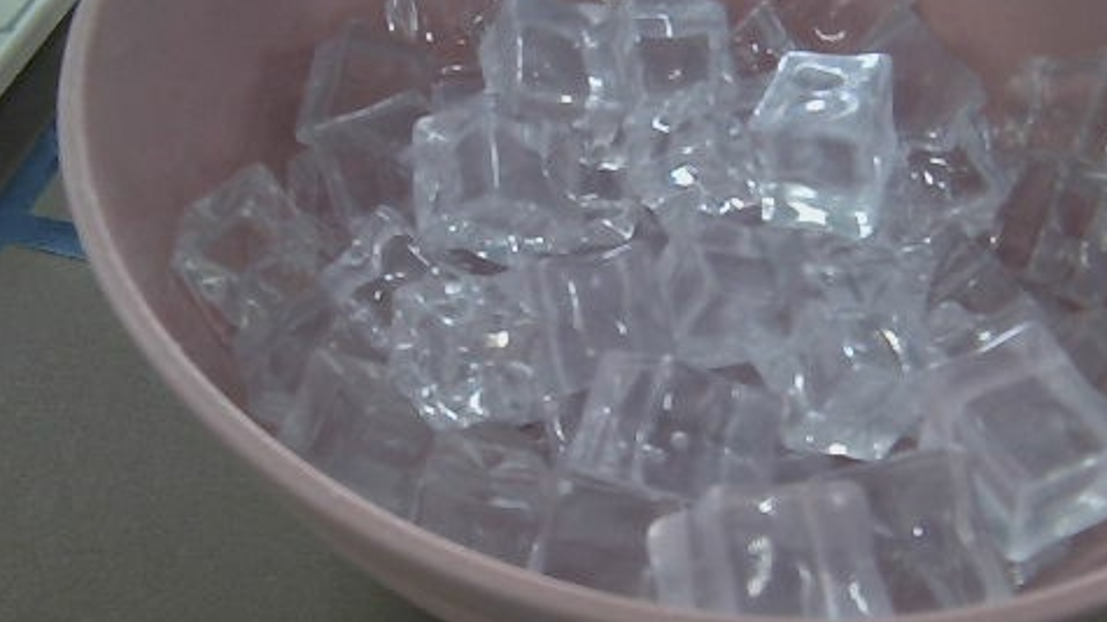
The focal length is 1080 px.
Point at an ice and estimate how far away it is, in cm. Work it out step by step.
Position in the image: (667, 429)
Endpoints: (586, 404), (767, 456)
Span in pixels = sqrt((767 - 586)**2 + (456 - 404)**2) = 188 px
Physical span ~ 2.8 cm
Distance from the camera = focal length * physical span / span in pixels = 1080 * 2.8 / 188 = 16.1 cm
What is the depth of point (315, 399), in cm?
16.4
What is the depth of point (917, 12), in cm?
23.4
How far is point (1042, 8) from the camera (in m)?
0.220
